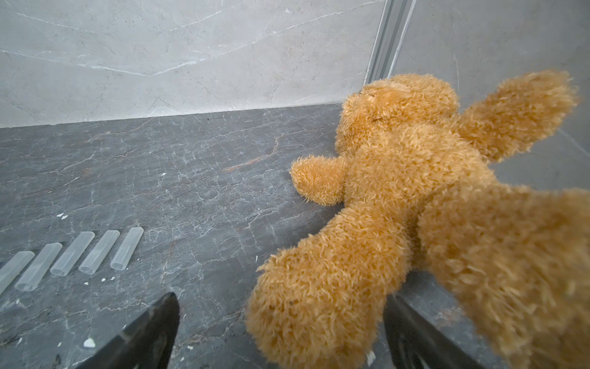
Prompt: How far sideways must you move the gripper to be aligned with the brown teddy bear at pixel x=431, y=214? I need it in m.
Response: That's 0.093 meters to the right.

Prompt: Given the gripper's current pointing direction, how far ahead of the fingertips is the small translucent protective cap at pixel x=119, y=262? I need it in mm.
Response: 72 millimeters in the pointing direction.

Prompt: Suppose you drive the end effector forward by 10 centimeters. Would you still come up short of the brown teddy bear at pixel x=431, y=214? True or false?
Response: false

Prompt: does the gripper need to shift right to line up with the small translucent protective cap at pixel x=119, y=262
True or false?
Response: false

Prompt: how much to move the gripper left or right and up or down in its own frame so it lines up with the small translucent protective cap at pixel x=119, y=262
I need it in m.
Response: It's 0.146 meters to the left and 0.051 meters down.

